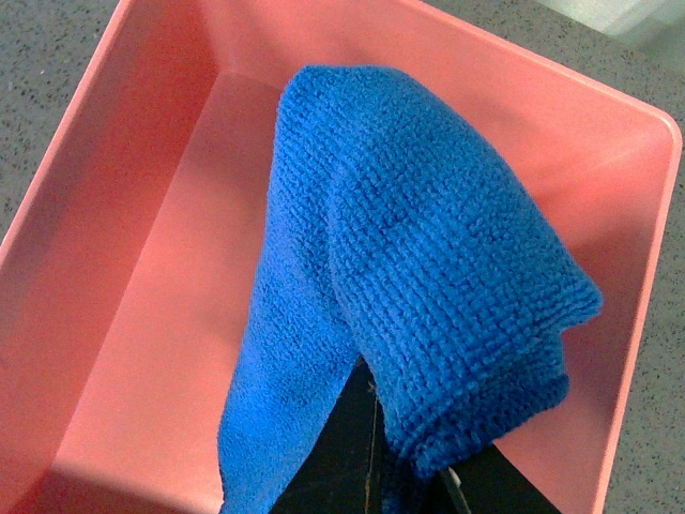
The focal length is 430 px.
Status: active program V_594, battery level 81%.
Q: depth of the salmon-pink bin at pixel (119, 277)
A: 23.9 cm
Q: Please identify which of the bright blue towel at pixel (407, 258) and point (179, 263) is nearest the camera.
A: the bright blue towel at pixel (407, 258)
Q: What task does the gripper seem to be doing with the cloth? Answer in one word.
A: Grasping
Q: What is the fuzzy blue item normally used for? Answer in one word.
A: Drying
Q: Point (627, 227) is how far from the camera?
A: 19.1 cm
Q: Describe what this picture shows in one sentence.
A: A dark gripper is at a blue fuzzy cloth over a salmon-pink bin that sits on a speckled grey surface.
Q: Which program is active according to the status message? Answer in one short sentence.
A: The active program is V_594.
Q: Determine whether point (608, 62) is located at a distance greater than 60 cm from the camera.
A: no
